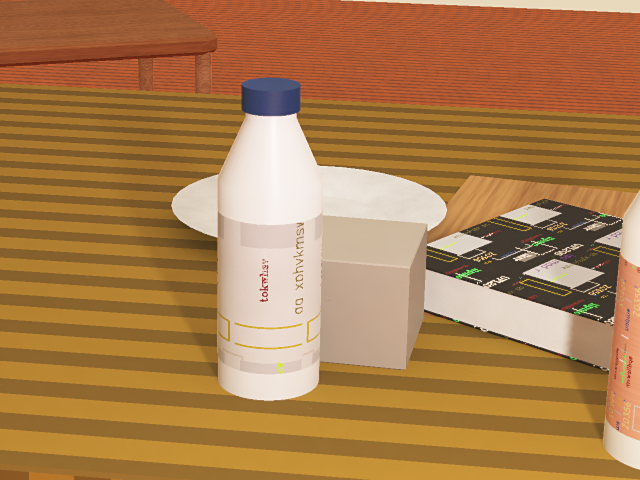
Q1. I'd like to know the distance between the point at (x=285, y=412) and the box near (x=371, y=291). No need to be exact. Reply in plain English.
A1. Best guess: 87 mm.

Q2. I'd like to know the distance between the bottle near (x=269, y=250) and the point at (x=337, y=207). No need to be exact. Reply in plain English.
A2. Best guess: 327 mm.

Q3. I'd like to know the distance between the point at (x=347, y=203) and the point at (x=181, y=142). No need to be exact. Reply in plain English.
A3. Best guess: 225 mm.

Q4. I'd like to know the distance between the point at (x=363, y=67) and the point at (x=465, y=174). No need to be exact. Reply in plain English.
A4. Best guess: 3204 mm.

Q5. Tell me which of the point at (x=347, y=203) and the box near (x=371, y=291) is more distant from the lens. Reply in plain English.
A5. The point at (x=347, y=203), it's more distant.

Q6. What depth does the camera see the bottle near (x=269, y=250) at? No need to be exact. Reply in plain English.
A6. Roughly 757 mm from the viewpoint.

Q7. Checking: how far is the point at (x=285, y=412) from my camera right now? No need to be exact. Reply in plain English.
A7. Looks like 772 mm.

